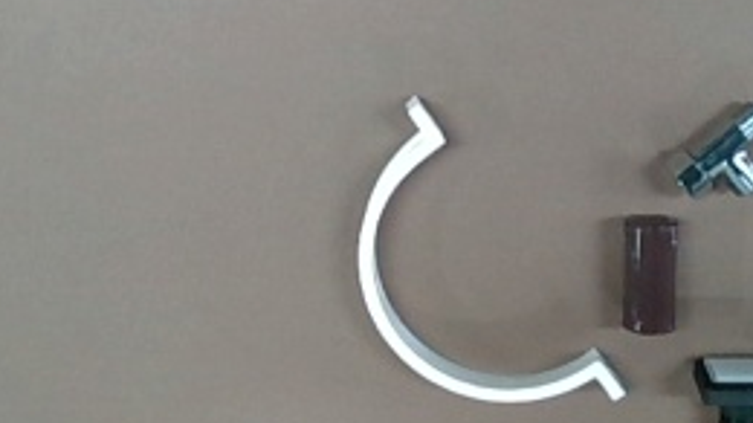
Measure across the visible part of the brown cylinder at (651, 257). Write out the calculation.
True span ≈ 6.4 cm
Edges: (651, 215), (651, 334)
Span in pixels = 334 − 215 = 119 px
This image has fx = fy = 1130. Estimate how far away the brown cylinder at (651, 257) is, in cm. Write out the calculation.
Distance = focal length × true span ÷ span in pixels = 1130 × 6.4 ÷ 119 = 60.8 cm
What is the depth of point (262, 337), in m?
0.64
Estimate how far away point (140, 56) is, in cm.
62.0
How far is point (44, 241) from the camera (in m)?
0.64
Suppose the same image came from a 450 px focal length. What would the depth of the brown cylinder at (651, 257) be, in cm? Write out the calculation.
Distance = focal length × true span ÷ span in pixels = 450 × 6.4 ÷ 119 = 24.2 cm
